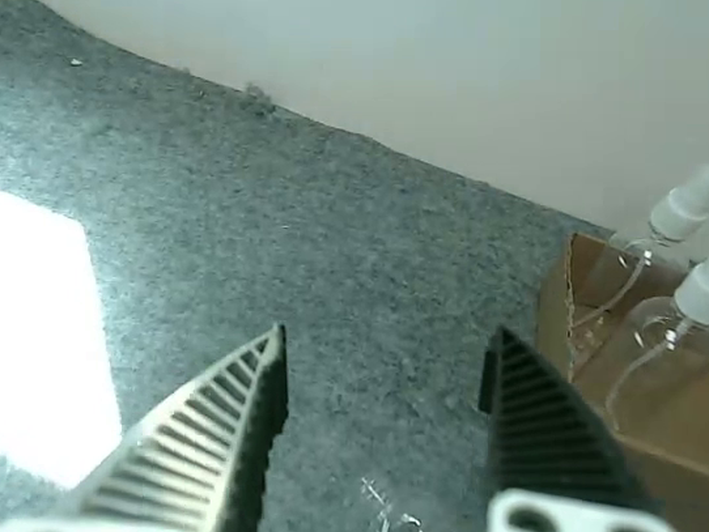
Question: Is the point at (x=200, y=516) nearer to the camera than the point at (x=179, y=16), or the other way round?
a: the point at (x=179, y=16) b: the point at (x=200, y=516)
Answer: b

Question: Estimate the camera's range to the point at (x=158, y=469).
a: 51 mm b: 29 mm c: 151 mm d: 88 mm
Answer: d

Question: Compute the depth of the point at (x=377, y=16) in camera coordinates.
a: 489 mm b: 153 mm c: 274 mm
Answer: a

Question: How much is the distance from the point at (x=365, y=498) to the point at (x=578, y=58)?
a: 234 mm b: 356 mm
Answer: b

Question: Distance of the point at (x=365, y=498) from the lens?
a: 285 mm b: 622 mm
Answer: a

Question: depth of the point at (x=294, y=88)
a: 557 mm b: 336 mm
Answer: a

